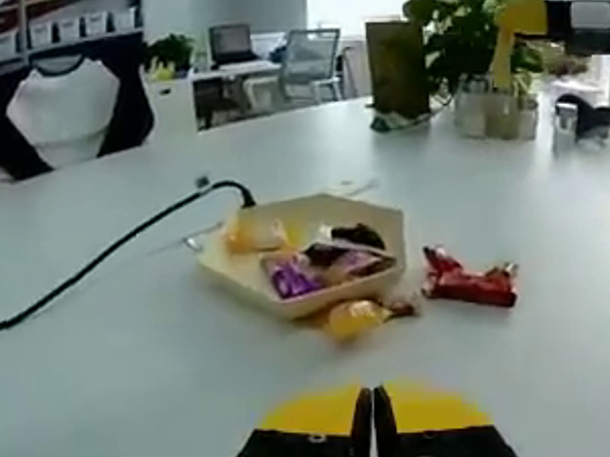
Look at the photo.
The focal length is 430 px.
### distance camera the red packet at (468, 281)
No need to be exact. Say it as you would aloud.
thirty-six centimetres

### distance camera the white table at (80, 405)
No need to be exact. Say it as you would aloud.
twenty-eight centimetres

### distance camera point (466, 437)
No need to be exact. Say it as you would aloud.
eight centimetres

### distance camera point (397, 13)
No need to be exact. Say it as you would aloud.
three hundred three centimetres

### distance camera point (590, 37)
No need to be exact. Say it as you would aloud.
twenty-four centimetres

